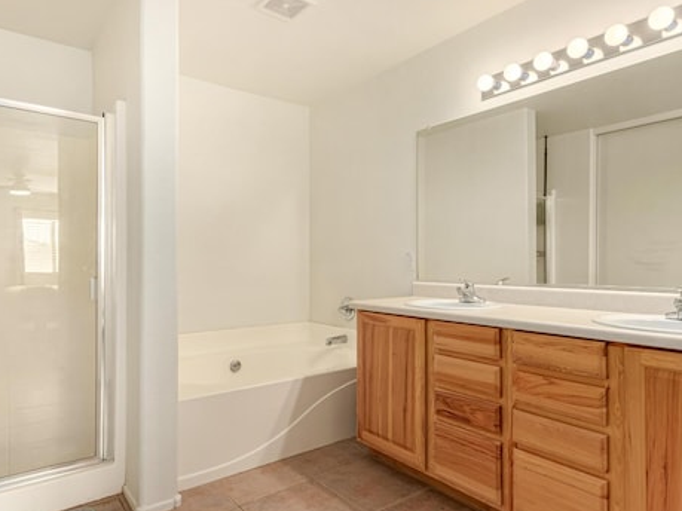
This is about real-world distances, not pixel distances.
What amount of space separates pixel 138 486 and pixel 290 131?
272 centimetres

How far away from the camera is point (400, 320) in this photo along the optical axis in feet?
6.93

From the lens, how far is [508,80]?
2270 millimetres

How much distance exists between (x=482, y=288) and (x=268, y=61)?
6.38ft

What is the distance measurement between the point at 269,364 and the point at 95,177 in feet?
5.83

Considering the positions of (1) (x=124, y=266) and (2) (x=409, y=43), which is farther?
(2) (x=409, y=43)

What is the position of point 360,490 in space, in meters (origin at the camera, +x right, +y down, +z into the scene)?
(0.09, 1.10, 2.04)

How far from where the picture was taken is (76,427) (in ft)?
6.80

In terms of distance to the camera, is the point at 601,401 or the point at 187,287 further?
the point at 187,287

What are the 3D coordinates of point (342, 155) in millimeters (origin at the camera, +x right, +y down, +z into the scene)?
(5, -773, 3352)

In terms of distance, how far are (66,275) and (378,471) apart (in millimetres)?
1863

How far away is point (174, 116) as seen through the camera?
6.20ft

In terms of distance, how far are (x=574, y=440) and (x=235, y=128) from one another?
9.40 ft

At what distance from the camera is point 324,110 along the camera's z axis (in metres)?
3.53

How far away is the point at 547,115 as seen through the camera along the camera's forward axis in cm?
215

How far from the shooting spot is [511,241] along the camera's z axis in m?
2.30

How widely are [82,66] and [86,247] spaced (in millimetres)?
1276

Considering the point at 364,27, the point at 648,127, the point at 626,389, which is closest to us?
the point at 626,389

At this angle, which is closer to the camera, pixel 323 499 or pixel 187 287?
pixel 323 499

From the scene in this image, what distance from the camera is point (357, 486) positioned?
2.07 m

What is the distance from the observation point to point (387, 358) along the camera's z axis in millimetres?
2189

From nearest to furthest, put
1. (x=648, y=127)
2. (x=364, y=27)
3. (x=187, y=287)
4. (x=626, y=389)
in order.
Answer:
1. (x=626, y=389)
2. (x=648, y=127)
3. (x=364, y=27)
4. (x=187, y=287)

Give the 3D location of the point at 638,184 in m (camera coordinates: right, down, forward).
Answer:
(1.22, -0.29, 1.84)
